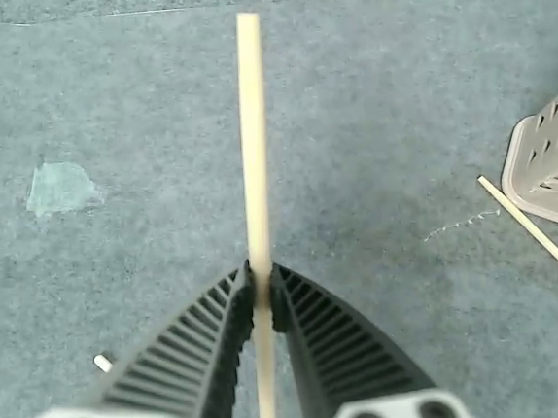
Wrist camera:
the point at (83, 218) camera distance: 29.8 centimetres
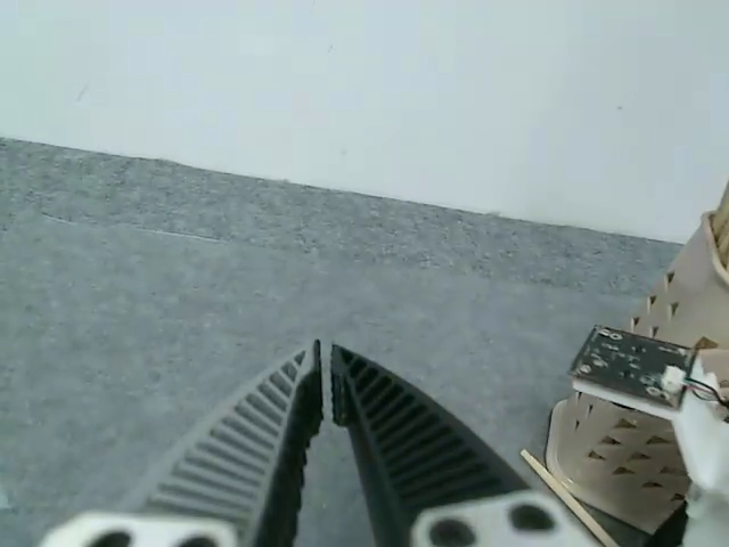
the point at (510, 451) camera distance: 31.2 centimetres
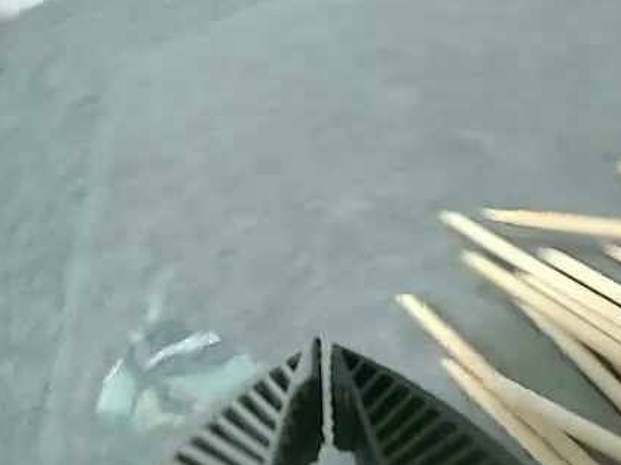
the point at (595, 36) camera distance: 26.3 centimetres
